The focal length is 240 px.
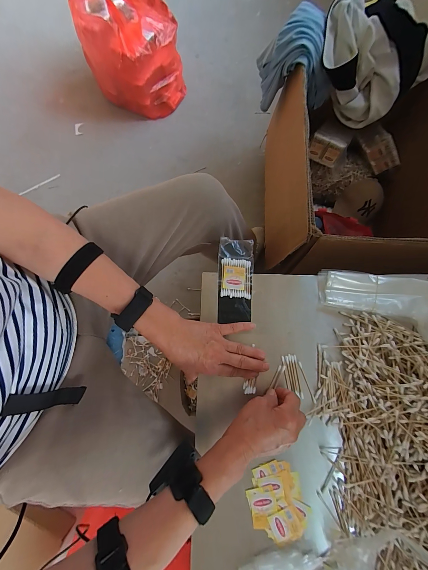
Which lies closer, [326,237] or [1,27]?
[326,237]

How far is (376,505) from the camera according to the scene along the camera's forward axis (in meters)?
0.368

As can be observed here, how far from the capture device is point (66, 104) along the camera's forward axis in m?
1.117

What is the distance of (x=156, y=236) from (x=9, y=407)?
0.985 ft

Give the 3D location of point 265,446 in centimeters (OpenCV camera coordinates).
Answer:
(6.8, 21.3, 31.8)

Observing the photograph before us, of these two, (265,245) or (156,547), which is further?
(265,245)

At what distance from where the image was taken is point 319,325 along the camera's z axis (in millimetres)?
439

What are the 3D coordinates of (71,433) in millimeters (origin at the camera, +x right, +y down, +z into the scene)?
(-197, 206, 333)

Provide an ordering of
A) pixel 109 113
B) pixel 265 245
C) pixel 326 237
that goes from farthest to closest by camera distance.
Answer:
pixel 109 113 > pixel 265 245 > pixel 326 237

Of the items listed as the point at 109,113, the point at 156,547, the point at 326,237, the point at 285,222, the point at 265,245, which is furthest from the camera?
the point at 109,113

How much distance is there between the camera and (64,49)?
116.1 cm

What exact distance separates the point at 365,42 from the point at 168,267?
33.74 inches

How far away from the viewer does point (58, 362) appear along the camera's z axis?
12.50 inches

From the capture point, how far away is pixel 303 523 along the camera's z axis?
0.374 meters

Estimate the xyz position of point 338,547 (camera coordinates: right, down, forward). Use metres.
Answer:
(0.187, 0.395, 0.362)

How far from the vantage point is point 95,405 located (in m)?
0.371

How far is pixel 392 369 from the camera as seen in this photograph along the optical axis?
0.393 metres

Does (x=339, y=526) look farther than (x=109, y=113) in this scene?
No

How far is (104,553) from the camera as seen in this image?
229 mm

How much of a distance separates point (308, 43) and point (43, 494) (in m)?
1.068

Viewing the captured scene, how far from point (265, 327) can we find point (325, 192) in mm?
739

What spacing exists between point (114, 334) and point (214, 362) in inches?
8.51

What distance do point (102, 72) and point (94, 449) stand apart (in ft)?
4.132
